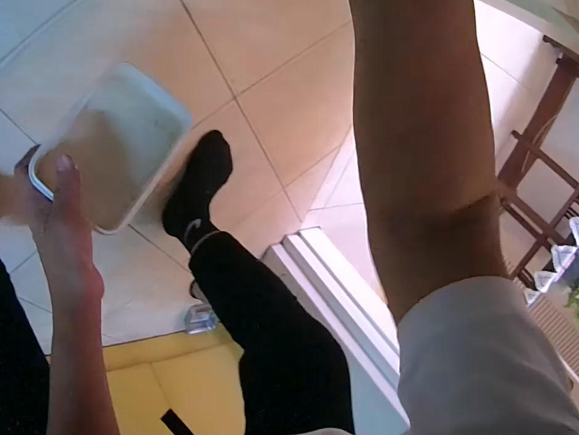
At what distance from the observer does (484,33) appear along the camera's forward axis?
1.021m

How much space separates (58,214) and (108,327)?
87.5cm

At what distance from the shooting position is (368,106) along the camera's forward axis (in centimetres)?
17.9

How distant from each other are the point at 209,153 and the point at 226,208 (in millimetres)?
157

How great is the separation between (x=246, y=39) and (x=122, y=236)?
22.80 inches

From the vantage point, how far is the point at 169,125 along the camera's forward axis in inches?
13.08

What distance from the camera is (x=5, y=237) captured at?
47.5cm

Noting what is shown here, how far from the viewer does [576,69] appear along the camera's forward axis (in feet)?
5.195

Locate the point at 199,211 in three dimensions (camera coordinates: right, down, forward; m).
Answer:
(-0.179, -0.012, 0.748)

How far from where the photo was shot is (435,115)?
16.5 cm

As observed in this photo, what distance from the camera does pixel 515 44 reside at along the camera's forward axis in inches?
46.77

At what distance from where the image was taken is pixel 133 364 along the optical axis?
0.967 m

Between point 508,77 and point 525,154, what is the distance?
2.518 ft

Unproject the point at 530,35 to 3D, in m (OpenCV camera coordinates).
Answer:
(1.008, -0.694, 1.197)

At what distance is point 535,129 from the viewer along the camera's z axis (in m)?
1.806

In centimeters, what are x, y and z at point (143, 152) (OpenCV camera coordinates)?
(-13.3, -5.8, 32.6)
